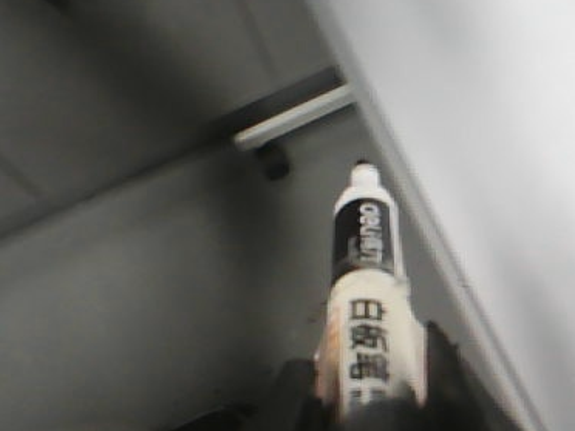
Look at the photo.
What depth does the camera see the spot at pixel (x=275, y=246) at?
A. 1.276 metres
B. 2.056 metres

A. 1.276 metres

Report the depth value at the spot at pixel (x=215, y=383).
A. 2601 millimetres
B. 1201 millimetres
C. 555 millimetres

B. 1201 millimetres

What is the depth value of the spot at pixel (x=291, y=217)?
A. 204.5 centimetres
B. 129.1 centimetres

B. 129.1 centimetres

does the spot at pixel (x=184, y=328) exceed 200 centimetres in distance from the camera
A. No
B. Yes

A. No

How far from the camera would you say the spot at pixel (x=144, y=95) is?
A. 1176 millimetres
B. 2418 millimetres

A. 1176 millimetres

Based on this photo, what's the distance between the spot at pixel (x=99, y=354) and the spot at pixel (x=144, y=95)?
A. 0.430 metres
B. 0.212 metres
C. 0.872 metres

A. 0.430 metres

